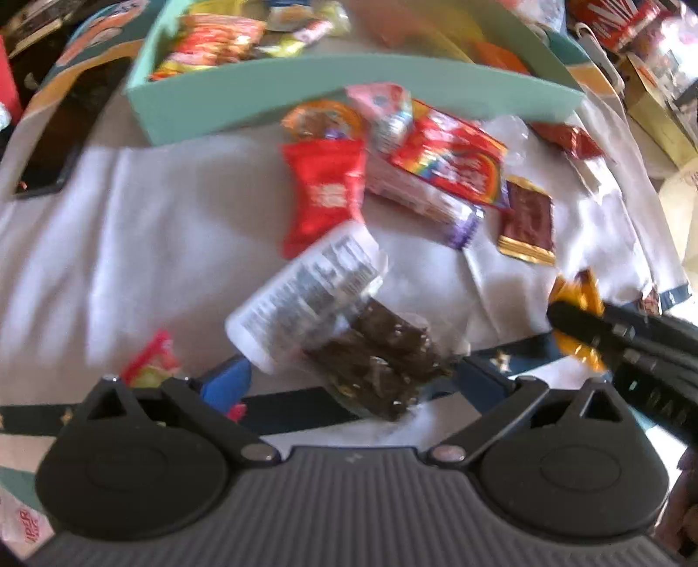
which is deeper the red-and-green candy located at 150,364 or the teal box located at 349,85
The teal box.
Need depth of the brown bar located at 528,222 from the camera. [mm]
Approx. 206 mm.
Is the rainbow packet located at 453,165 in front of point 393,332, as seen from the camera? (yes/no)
No.
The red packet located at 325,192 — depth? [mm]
Approx. 173 mm.
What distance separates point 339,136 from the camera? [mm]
Approx. 191 mm.
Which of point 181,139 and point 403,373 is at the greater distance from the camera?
Point 181,139.
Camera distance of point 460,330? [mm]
Approx. 180 mm.
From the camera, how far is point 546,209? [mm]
Approx. 210 mm.
